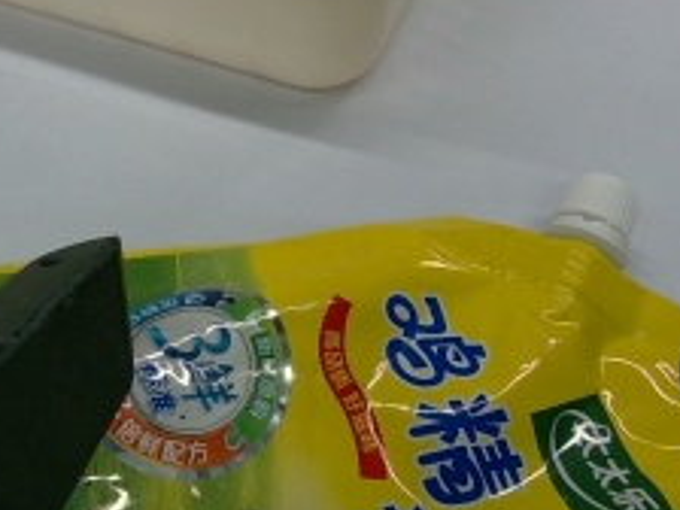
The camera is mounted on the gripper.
Q1. depth from camera for point (669,438)
I need it in millimetres.
A1. Approx. 143 mm.

Q2. Would you say the yellow spouted pouch located at (438,420) or point (423,22) is farther from the camera?
A2. Point (423,22).

Q3. How far off is point (189,241) from whoever took this picture? I need it in millimetres.
A3. Approx. 177 mm.

Q4. Please report the distance between the lens and point (268,129). I need it in millimetres.
A4. Approx. 202 mm.

Q5. Estimate the camera's range to point (465,28). I need it in millimetres.
A5. Approx. 235 mm.

Q6. Tell me the distance from the viewpoint to point (402,447). I need it in millimetres.
A6. Approx. 138 mm.

Q7. How far does the camera sit from point (420,89)? I need it in millimetres.
A7. Approx. 216 mm.

